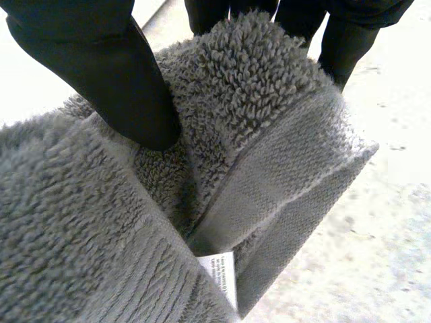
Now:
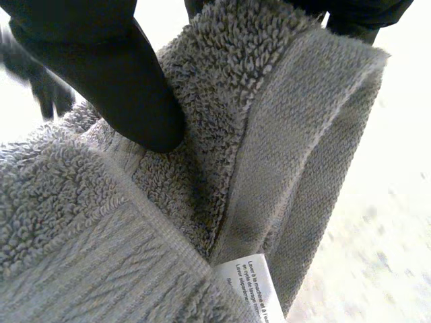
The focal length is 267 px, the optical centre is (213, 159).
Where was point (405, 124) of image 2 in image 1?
[398, 95]
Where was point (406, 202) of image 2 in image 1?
[382, 172]
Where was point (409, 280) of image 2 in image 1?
[369, 242]
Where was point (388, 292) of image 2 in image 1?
[348, 252]
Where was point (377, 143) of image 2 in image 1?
[366, 111]
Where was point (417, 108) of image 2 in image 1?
[413, 80]
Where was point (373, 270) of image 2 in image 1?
[339, 231]
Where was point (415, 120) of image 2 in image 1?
[408, 92]
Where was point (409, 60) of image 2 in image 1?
[417, 28]
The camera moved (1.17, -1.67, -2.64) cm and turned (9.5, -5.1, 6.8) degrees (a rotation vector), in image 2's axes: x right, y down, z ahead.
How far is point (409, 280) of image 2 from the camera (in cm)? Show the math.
In image 1: (369, 242)
Lens distortion: small
Corrected for the turn = (369, 242) rotated by (-9.5, 5.1, -6.8) degrees = (428, 277)
Shift in x = 428 - 409 = 19 px
Pixels from centre = 428 - 213 = 215 px
Depth = (focal length * move right - pixels from centre * move ahead) / shift = (267 * 1.17 - 215 * (-2.64)) / 19 = (312.39 - (-567.6)) / 19 = 879.99 / 19 = 46.3 cm
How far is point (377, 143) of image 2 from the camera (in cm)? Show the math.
In image 1: (366, 111)
Lens distortion: small
Corrected for the turn = (366, 111) rotated by (-9.5, 5.1, -6.8) degrees = (391, 135)
Shift in x = 391 - 377 = 14 px
Pixels from centre = 391 - 213 = 178 px
Depth = (focal length * move right - pixels from centre * move ahead) / shift = (267 * 1.17 - 178 * (-2.64)) / 14 = (312.39 - (-469.92)) / 14 = 782.31 / 14 = 55.9 cm
